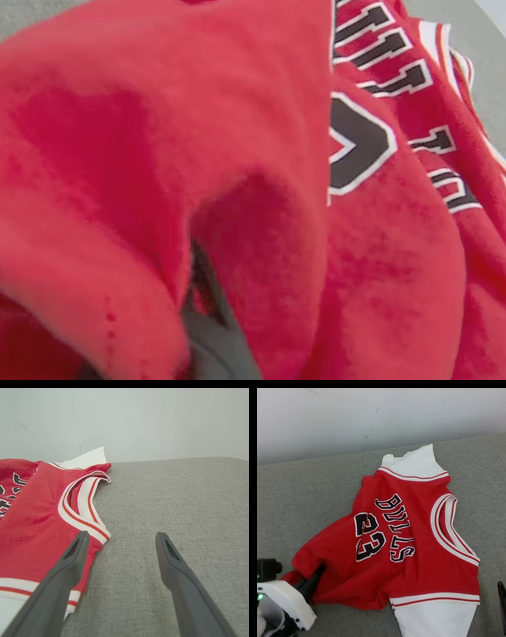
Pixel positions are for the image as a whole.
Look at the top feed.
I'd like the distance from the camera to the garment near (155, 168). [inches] 3.2
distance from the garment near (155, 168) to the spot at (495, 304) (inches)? 5.9
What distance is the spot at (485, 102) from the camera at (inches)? 16.1
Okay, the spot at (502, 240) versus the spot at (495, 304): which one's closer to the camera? spot at (495, 304)
